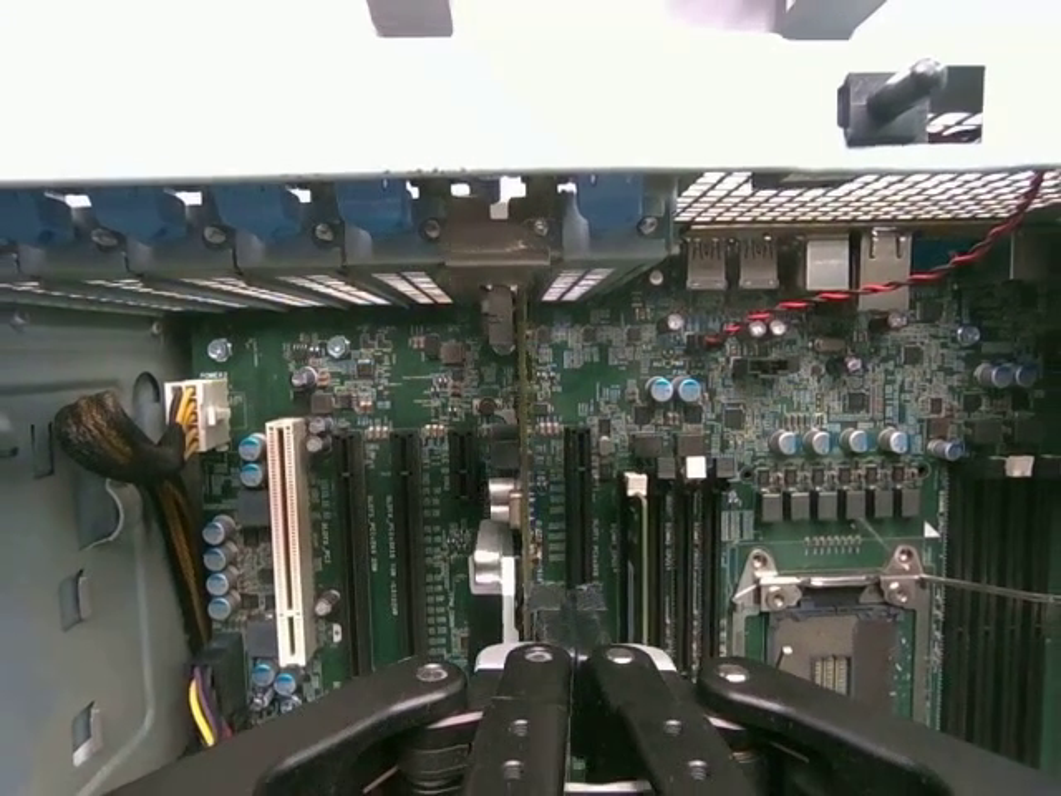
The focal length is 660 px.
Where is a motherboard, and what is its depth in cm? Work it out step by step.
Pixel: (680, 485)
Edges: (204, 481), (951, 484)
Size in the image = √((951 - 204)² + (484 - 481)²) = 747 px
Real size ≈ 27.5 cm
Depth = focal length · real size / size in the image = 660 · 27.5 / 747 = 24.3 cm
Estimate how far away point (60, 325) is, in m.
0.173
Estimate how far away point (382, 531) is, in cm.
23.5
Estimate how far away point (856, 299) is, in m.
0.206
